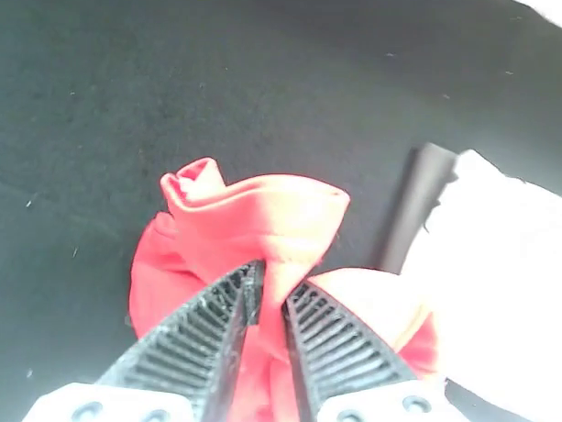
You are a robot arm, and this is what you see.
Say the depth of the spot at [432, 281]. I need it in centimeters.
27.9
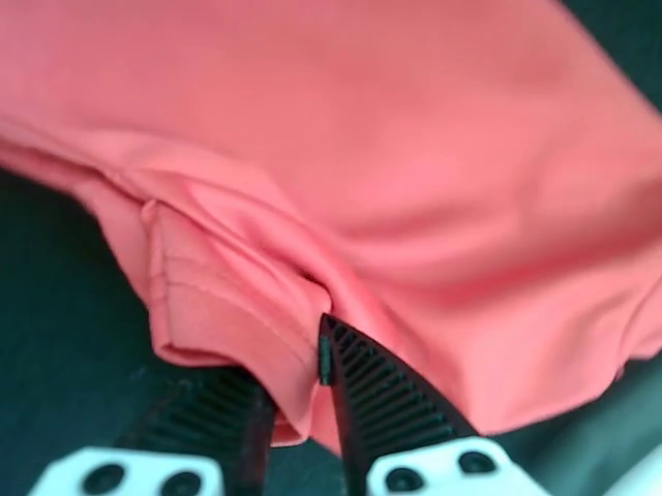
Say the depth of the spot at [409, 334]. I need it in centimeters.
15.1
